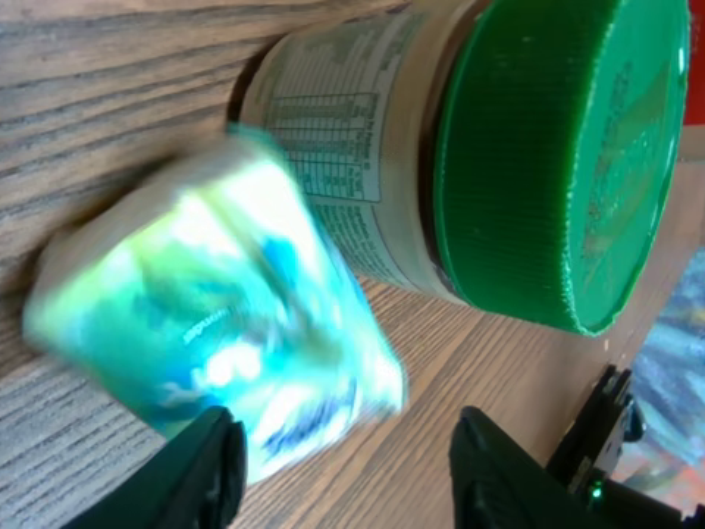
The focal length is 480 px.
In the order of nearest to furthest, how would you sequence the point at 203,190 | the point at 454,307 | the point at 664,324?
the point at 203,190
the point at 454,307
the point at 664,324

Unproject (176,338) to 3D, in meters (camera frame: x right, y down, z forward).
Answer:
(-0.033, 0.014, 0.088)

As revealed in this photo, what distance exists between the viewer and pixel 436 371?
0.738 ft

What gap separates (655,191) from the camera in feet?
0.352

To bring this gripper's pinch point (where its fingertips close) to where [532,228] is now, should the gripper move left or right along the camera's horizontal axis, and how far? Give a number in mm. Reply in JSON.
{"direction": "right", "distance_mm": 32}

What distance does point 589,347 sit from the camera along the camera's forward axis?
1.371ft

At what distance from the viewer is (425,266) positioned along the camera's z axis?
0.301 ft

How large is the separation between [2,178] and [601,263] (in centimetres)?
11.3

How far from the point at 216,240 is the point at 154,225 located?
12mm

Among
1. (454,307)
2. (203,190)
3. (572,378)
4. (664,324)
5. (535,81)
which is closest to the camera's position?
(535,81)

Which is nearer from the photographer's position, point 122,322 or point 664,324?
point 122,322

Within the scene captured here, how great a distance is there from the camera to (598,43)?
0.067m

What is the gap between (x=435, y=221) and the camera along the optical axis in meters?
0.083

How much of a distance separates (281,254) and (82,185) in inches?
1.74

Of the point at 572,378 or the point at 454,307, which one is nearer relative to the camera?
the point at 454,307

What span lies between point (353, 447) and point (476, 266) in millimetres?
128

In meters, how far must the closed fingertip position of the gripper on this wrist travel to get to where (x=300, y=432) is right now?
0.019

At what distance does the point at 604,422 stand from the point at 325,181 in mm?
426

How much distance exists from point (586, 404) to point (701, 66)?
1.303 feet

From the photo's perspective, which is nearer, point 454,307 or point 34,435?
point 34,435

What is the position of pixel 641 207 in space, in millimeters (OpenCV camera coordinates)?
(61, -12, 103)

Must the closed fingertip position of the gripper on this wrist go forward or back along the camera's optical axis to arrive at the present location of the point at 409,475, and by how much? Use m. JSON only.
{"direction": "forward", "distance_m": 0.130}

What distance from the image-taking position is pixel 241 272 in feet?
0.309

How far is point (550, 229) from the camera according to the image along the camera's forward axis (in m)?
0.071

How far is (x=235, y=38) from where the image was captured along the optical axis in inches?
4.60

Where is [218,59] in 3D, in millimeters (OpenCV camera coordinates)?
(-33, -50, 114)

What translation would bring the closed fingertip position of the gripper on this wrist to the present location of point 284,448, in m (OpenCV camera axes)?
(-0.011, 0.009, 0.016)
